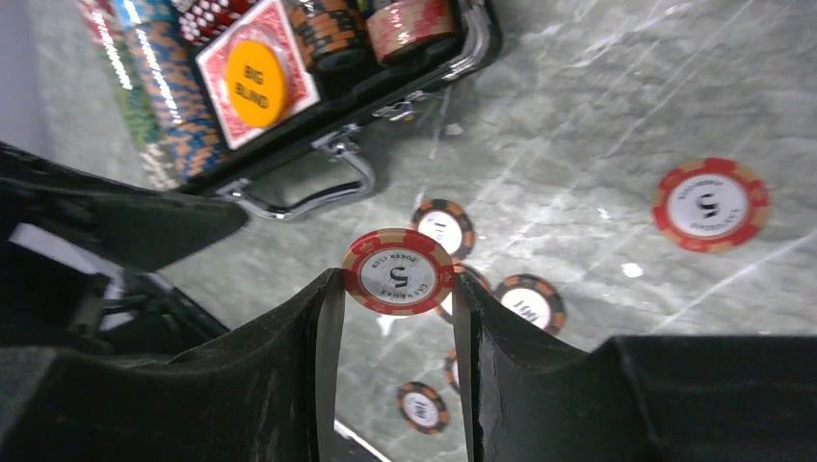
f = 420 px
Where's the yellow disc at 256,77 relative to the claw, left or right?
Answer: Left.
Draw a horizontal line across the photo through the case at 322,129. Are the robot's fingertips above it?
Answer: No.
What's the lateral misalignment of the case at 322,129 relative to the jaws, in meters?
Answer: Left: 0.045 m.
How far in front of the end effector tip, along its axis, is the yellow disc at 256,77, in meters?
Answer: 0.139 m.
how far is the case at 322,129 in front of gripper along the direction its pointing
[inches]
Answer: 4.1 in.
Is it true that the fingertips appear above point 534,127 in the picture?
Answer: No.
